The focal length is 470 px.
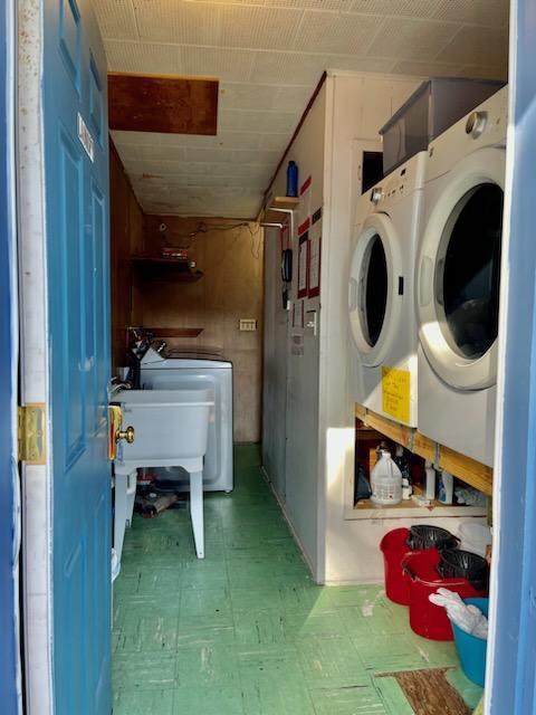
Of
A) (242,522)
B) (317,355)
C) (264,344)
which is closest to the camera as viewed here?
(317,355)

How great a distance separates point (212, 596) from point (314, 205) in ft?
6.26

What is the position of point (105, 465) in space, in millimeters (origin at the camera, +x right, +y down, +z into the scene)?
(-460, 305, 1346)

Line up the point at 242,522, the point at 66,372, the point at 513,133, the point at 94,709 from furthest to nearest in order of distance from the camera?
1. the point at 242,522
2. the point at 94,709
3. the point at 66,372
4. the point at 513,133

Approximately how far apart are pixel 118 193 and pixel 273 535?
240 cm

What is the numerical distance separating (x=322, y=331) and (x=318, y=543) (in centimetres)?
100

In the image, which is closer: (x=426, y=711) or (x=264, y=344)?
(x=426, y=711)

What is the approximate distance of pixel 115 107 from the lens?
2.41 meters

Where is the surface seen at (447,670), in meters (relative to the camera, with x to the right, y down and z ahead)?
(0.64, 1.12, 1.69)

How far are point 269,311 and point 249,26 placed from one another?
2.26 metres

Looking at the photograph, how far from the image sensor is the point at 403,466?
2.34 meters

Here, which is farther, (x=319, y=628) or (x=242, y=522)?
(x=242, y=522)

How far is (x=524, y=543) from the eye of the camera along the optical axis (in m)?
0.65

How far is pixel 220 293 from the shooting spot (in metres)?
4.78

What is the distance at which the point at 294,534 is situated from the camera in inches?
108

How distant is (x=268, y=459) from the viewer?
149 inches

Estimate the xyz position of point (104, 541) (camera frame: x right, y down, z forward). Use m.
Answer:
(-0.46, 0.52, 1.34)

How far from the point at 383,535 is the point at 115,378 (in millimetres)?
1803

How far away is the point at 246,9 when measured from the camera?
168 centimetres

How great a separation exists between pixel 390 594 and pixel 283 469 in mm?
1154

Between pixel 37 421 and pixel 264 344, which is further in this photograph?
pixel 264 344

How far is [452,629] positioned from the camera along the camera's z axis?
68.1 inches

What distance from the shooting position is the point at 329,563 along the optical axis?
7.38 feet
